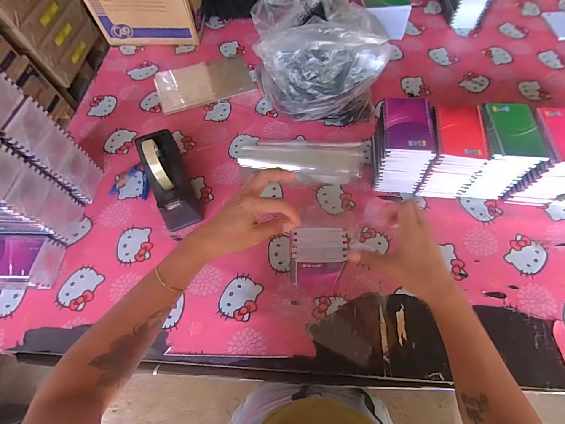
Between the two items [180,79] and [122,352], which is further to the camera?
[180,79]

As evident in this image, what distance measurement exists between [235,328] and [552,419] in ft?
5.183

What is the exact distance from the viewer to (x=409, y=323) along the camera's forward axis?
1.716 feet

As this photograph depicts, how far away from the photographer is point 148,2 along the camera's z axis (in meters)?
0.861

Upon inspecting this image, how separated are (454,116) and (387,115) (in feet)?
0.420

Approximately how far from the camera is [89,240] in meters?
0.649

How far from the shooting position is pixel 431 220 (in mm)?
618

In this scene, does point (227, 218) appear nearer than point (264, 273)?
Yes

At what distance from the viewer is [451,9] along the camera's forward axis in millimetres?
930

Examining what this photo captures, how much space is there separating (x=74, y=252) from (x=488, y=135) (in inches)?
34.12

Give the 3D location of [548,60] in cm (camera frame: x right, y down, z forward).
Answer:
(79.6, -45.2, 85.4)

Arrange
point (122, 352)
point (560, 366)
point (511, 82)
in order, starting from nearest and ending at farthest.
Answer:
point (122, 352), point (560, 366), point (511, 82)

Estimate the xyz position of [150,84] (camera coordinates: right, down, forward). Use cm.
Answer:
(-38.9, -37.7, 89.1)

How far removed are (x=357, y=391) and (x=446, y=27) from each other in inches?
44.10

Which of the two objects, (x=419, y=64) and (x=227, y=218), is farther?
(x=419, y=64)

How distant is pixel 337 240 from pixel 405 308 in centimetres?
20.9

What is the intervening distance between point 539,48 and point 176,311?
1.256 meters

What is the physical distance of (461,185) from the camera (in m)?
0.602

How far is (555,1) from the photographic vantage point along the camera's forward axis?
100.4 cm

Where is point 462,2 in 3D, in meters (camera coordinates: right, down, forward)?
(0.551, -0.637, 0.887)

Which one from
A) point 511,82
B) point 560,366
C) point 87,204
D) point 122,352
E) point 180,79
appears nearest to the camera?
point 122,352

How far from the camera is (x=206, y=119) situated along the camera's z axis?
0.797 metres

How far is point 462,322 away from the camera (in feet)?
1.054
